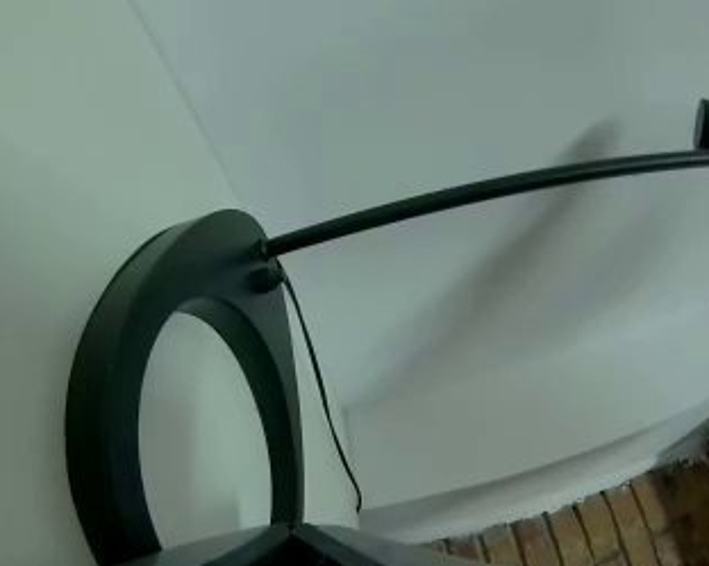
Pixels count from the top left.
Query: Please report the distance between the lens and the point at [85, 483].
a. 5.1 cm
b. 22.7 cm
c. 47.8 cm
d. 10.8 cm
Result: a
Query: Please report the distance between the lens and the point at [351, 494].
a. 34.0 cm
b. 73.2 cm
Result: a
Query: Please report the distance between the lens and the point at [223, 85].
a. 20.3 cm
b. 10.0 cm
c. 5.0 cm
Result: a
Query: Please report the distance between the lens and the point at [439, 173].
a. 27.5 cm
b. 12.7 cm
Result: a
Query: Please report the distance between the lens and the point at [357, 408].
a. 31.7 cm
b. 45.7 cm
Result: b
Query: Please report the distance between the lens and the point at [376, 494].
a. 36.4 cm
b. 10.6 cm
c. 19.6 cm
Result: a
